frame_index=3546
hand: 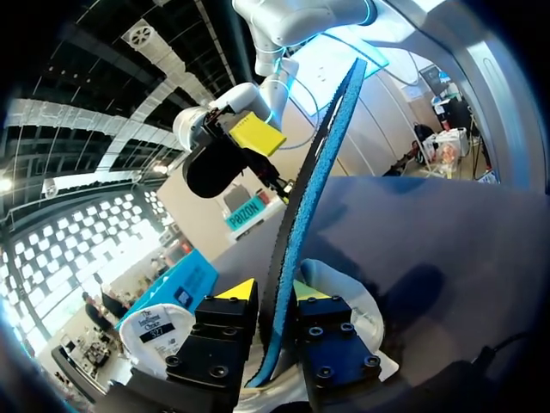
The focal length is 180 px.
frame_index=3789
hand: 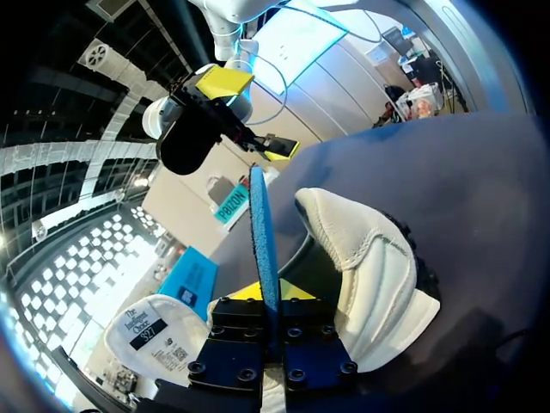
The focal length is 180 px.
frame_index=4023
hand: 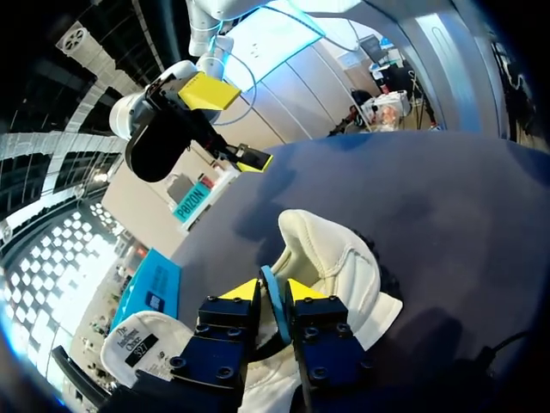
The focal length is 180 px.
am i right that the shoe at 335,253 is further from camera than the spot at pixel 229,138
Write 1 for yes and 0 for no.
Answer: 0
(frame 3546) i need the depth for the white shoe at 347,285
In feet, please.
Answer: roughly 0.3 feet
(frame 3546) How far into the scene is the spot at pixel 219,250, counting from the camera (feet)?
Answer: roughly 8.4 feet
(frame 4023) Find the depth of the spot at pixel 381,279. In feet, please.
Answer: roughly 0.5 feet
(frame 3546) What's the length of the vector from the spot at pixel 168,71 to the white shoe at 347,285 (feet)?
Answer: roughly 16.8 feet
